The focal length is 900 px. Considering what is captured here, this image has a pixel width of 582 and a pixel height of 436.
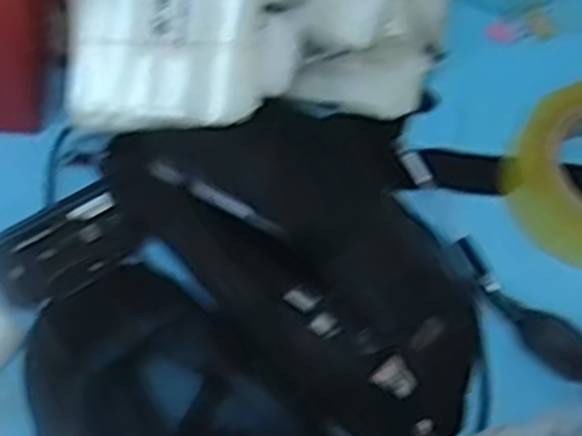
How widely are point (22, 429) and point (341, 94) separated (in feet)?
1.034

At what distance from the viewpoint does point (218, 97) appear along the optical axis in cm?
55.3

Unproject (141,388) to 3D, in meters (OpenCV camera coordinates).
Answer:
(-0.097, 0.111, 0.574)

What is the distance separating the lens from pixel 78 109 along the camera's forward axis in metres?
0.557

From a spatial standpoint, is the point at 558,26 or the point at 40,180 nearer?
the point at 40,180

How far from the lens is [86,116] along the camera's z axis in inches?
21.99

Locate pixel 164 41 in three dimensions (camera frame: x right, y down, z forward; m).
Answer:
(-0.077, -0.108, 0.546)

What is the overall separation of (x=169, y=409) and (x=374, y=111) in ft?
0.817

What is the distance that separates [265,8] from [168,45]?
6.6 centimetres

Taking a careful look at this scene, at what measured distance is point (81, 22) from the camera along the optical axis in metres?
0.550

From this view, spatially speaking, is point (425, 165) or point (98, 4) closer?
point (98, 4)

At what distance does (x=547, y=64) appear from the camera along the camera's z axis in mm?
717

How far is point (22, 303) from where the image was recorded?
0.562 metres

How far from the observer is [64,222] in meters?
0.565

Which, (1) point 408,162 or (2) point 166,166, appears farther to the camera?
(1) point 408,162

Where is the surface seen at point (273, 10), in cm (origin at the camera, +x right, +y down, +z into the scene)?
(-1.2, -13.0, 57.2)

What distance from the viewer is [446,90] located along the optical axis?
68.0 centimetres

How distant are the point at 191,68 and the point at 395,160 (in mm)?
171

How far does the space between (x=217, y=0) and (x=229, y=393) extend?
0.245 metres

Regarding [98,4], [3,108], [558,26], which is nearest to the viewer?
[98,4]

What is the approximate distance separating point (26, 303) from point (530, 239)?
0.342 m

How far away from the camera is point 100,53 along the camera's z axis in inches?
21.58

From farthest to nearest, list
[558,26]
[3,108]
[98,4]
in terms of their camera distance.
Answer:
[558,26] > [3,108] > [98,4]
